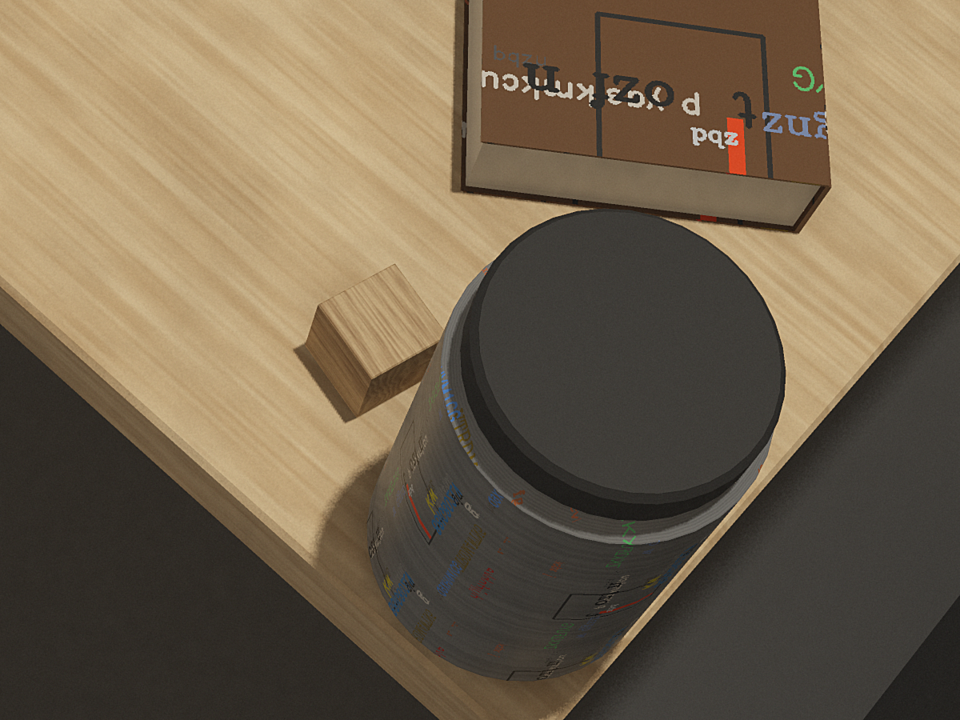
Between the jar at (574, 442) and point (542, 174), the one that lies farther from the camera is point (542, 174).
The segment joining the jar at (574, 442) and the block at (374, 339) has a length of 0.14 metres.
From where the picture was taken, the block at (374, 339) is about 0.64 metres away.
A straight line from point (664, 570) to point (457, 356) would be 0.08 metres long.
